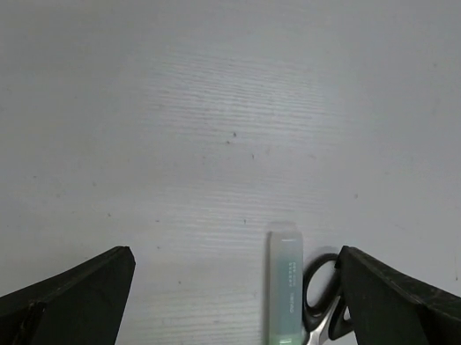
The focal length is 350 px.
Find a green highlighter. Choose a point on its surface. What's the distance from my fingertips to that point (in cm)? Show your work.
Where the fingertips would meet: pixel (235, 253), depth ≈ 14.9 cm
Green highlighter: pixel (286, 244), depth ≈ 24.4 cm
Ahead = object depth - fingertip depth = 24.4 - 14.9 = 9.5 cm
Right of the fingertips ≈ 3.2 cm
Down from the fingertips ≈ 0.4 cm
Distance = sqrt(ahead^2 + right^2 + down^2) = sqrt(9.5^2 + 3.2^2 + 0.4^2) = 10.0 cm
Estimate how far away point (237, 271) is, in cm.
24.5
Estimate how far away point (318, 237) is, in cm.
25.6
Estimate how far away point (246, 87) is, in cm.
22.9
